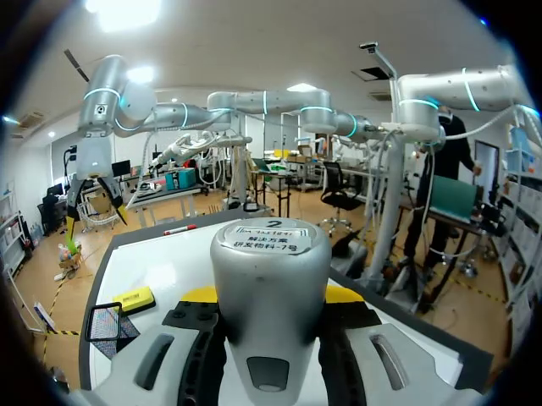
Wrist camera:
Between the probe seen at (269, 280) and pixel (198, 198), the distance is 418.5 centimetres.
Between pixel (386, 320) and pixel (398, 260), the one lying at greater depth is pixel (398, 260).
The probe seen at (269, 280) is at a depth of 5.9 centimetres.
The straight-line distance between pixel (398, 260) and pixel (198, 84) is 459.2 centimetres.
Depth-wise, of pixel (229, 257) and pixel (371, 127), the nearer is pixel (229, 257).
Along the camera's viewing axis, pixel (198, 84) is 288.8 centimetres out.
